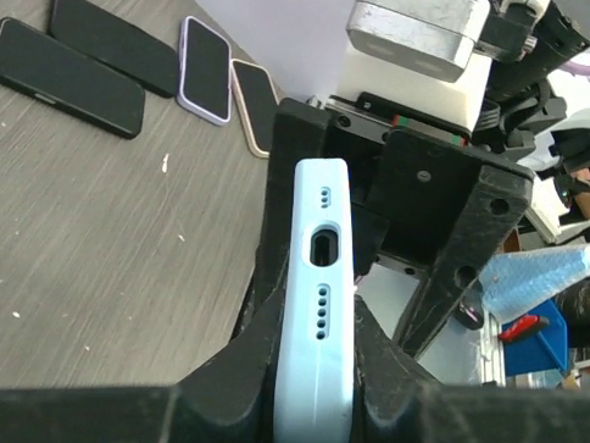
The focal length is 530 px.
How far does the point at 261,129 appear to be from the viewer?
0.735m

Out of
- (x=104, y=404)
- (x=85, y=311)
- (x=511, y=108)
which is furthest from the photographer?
(x=85, y=311)

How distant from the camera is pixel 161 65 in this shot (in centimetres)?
64.0

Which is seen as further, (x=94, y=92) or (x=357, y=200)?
(x=94, y=92)

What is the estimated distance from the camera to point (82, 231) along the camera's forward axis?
1.618 feet

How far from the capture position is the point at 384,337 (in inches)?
4.05

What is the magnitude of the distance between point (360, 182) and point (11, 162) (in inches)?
14.31

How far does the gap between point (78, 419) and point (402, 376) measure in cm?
6.0

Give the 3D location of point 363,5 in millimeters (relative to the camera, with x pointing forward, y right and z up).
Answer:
(173, 23, 71)

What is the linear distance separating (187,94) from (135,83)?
2.78 inches

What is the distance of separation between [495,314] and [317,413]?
1088mm

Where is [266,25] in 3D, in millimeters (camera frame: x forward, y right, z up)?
(800, -42, 295)

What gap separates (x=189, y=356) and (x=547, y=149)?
415 mm

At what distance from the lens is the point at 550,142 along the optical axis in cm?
51.9

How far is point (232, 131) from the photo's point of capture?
0.704 m

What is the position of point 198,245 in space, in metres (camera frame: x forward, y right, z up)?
(0.584, -0.106, -0.027)

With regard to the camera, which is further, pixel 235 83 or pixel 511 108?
pixel 235 83

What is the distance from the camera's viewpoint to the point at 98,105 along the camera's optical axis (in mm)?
551

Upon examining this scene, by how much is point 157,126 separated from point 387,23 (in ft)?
1.574

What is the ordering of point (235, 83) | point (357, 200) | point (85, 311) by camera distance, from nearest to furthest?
point (357, 200) → point (85, 311) → point (235, 83)

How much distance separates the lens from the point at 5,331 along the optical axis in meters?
0.413

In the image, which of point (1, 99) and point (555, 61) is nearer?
point (555, 61)

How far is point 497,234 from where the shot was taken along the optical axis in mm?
207
